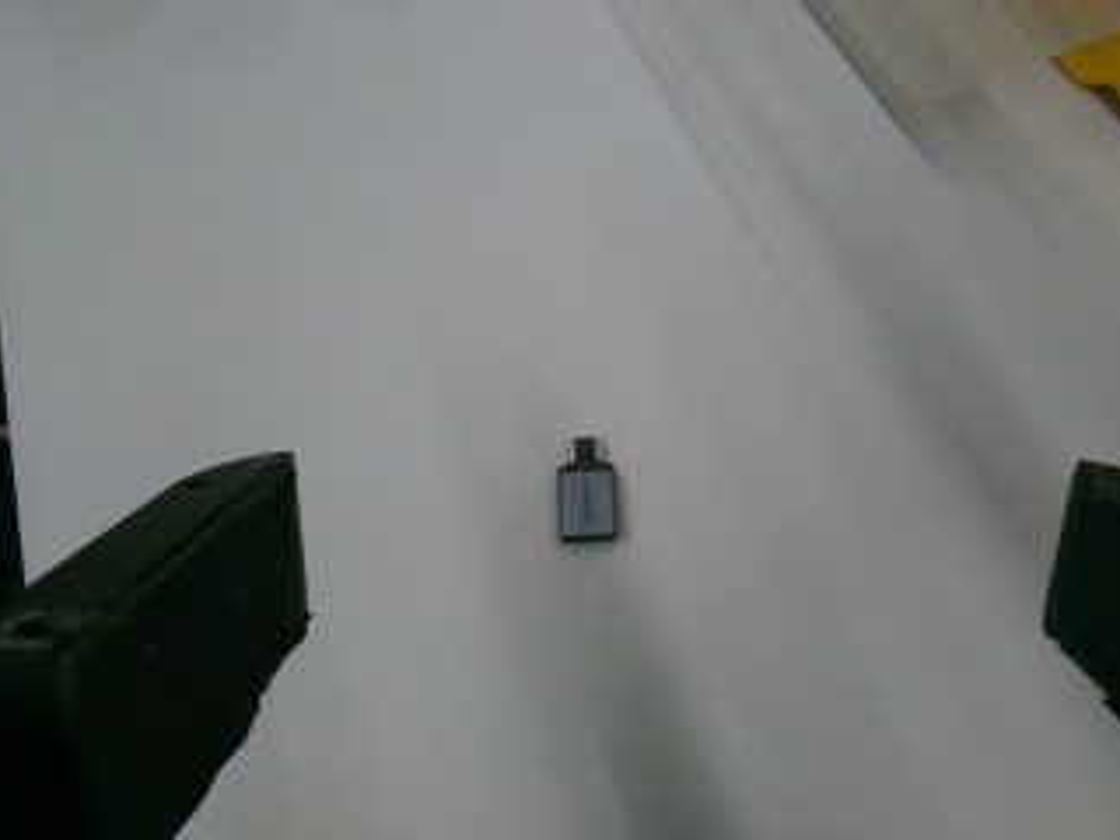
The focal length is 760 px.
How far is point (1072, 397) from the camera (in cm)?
20.1
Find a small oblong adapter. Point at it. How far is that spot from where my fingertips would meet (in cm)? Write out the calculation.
Where the fingertips would meet: at (657, 464), depth: about 11.2 cm
Small oblong adapter: at (586, 495), depth: about 18.7 cm
Ahead = object depth - fingertip depth = 18.7 - 11.2 = 7.5 cm
Right of the fingertips: about -1.2 cm
Down from the fingertips: about 1.2 cm
Distance = sqrt(ahead^2 + right^2 + down^2) = sqrt(7.5^2 + (-1.2)^2 + 1.2^2) = 7.7 cm
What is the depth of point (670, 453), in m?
0.198
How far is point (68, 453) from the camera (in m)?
0.202
